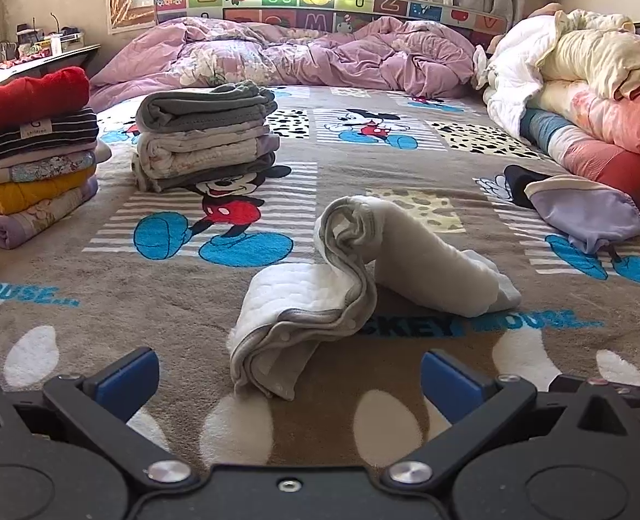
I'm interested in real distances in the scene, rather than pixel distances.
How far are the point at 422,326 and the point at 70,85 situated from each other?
54.1 centimetres

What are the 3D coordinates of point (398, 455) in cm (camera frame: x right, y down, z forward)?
(6.2, 14.8, 28.2)

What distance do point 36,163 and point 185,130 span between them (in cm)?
24.1

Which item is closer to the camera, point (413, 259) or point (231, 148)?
point (413, 259)

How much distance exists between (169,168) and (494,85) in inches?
47.88

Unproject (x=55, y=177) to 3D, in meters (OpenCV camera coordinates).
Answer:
(-0.388, -0.122, 0.502)

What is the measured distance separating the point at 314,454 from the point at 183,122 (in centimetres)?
52.4

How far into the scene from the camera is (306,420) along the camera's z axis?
0.992 ft

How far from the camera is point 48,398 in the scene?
0.073 metres

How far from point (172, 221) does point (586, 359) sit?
542mm

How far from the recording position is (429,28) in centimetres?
149.5

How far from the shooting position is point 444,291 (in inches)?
14.59

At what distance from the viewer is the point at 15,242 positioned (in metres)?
0.448

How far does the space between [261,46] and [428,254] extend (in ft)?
4.918

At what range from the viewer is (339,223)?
343mm

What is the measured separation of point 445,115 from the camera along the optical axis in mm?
1198

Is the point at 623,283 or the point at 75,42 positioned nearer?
the point at 623,283

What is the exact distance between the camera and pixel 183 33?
1.469 meters

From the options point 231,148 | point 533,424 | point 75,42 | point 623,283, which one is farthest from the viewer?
point 75,42

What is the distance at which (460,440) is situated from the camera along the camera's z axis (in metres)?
0.070

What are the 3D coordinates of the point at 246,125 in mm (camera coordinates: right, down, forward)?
(-121, -226, 650)

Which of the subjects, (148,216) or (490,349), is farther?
(148,216)

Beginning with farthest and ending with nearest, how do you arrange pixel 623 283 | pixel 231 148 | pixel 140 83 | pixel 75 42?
1. pixel 75 42
2. pixel 140 83
3. pixel 231 148
4. pixel 623 283
